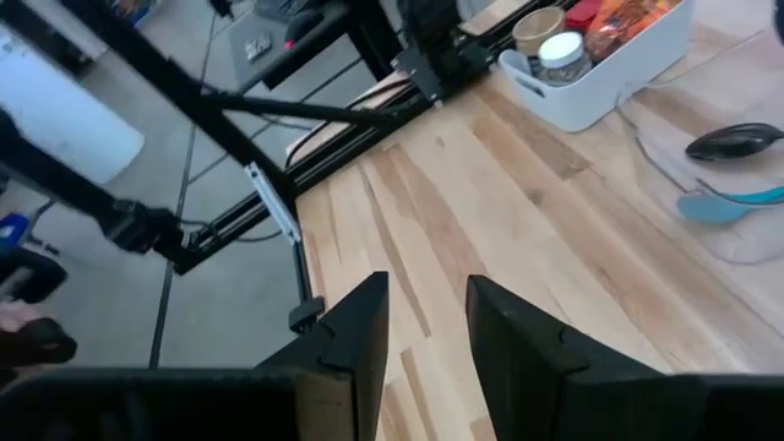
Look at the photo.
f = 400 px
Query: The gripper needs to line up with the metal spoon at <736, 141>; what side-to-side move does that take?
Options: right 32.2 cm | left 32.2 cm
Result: right 32.2 cm
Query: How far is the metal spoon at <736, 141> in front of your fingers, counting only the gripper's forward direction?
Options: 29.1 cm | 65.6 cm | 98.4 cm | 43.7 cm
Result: 29.1 cm
